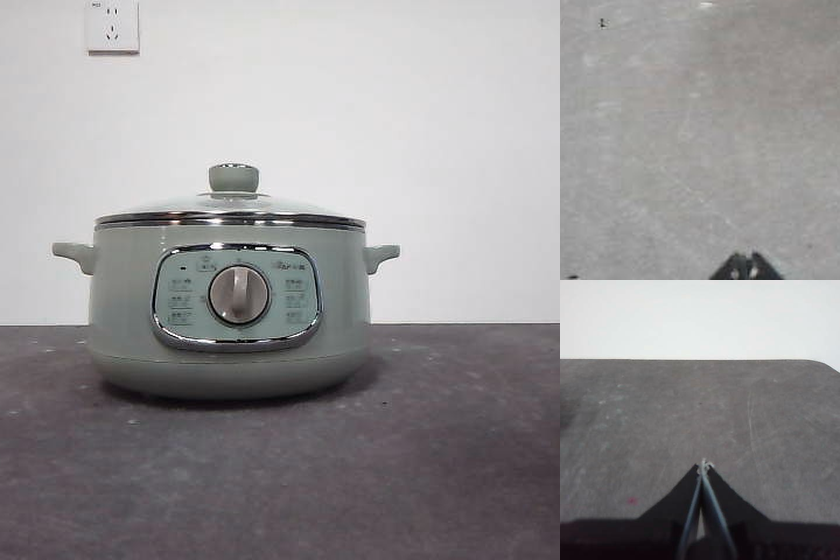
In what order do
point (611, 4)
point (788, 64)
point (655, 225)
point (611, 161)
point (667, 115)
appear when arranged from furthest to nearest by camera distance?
point (611, 4), point (788, 64), point (667, 115), point (611, 161), point (655, 225)

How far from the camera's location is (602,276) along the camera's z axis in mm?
271

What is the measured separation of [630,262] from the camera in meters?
0.275

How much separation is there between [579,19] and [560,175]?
0.182m

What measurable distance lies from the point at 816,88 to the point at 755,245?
13.0cm

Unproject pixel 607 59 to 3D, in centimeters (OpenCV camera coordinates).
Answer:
(-5.9, -5.2, 42.3)

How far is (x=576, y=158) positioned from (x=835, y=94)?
14.8cm

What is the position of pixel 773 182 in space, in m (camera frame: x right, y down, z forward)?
(0.036, 0.021, 0.308)

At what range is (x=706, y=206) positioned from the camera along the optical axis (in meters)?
0.299

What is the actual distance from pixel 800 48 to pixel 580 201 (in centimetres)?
18.2

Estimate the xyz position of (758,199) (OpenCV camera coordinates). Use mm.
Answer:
(27, 28, 300)

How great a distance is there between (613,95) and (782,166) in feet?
0.396

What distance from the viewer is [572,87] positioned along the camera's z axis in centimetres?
39.7

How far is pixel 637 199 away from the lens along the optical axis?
0.308 metres

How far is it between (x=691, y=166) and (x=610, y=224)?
0.052 m

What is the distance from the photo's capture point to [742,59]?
40.9 cm

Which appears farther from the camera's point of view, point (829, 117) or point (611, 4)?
point (611, 4)

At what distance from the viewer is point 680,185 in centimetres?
31.4

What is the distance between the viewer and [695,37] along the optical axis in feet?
1.437

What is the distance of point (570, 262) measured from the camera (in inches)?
10.96

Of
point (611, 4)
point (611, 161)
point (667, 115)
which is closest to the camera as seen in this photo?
point (611, 161)

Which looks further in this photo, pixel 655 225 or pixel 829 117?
pixel 829 117
